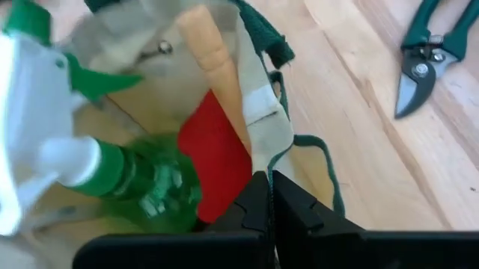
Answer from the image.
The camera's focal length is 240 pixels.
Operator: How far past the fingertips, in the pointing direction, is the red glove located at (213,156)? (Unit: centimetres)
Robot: 3.1
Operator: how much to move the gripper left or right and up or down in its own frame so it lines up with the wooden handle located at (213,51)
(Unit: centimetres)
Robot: 2.3 to the left / 5.4 up
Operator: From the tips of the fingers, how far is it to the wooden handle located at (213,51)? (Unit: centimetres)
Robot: 6.3
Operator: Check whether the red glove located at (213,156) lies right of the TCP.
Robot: No
